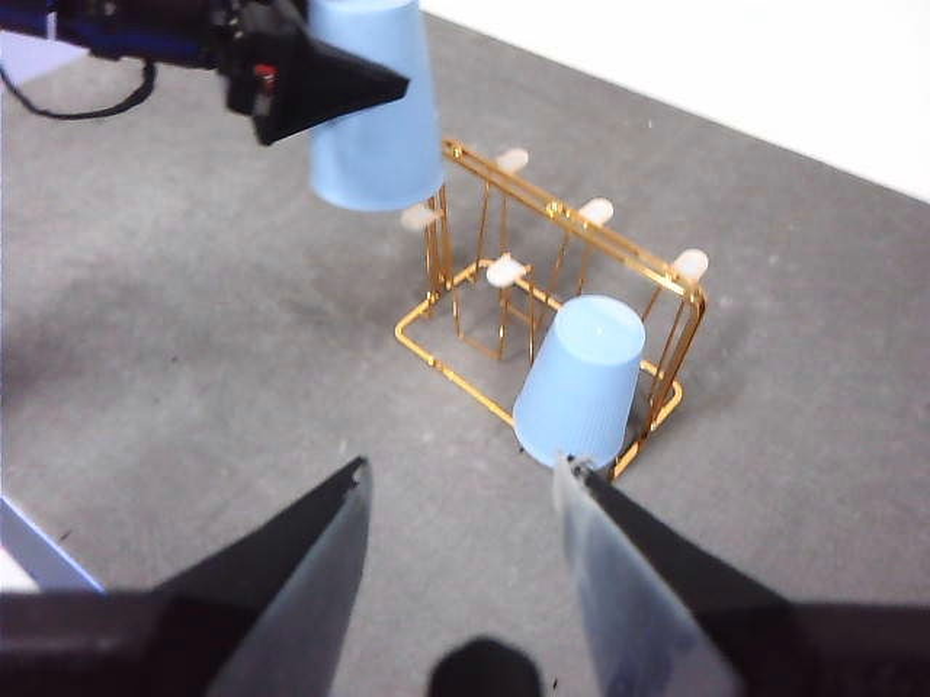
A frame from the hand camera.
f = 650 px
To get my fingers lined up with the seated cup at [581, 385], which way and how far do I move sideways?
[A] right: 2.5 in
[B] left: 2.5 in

[A] right: 2.5 in

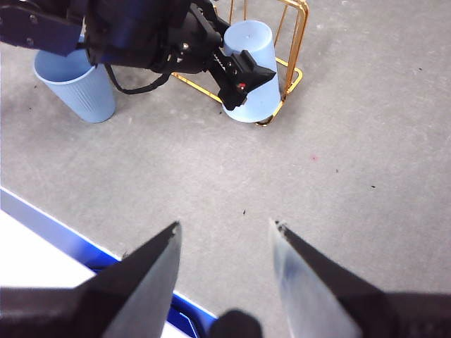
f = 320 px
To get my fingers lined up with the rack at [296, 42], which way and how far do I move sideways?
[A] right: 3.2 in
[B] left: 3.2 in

[A] right: 3.2 in

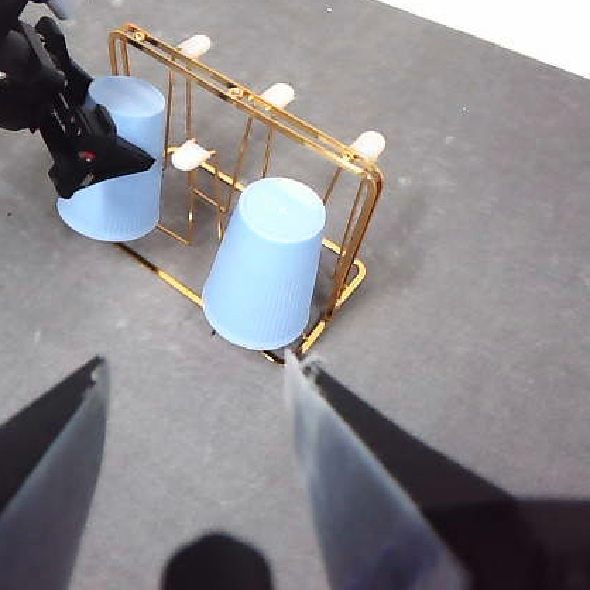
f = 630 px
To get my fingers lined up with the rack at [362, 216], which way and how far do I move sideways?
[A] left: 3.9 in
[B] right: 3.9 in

[B] right: 3.9 in

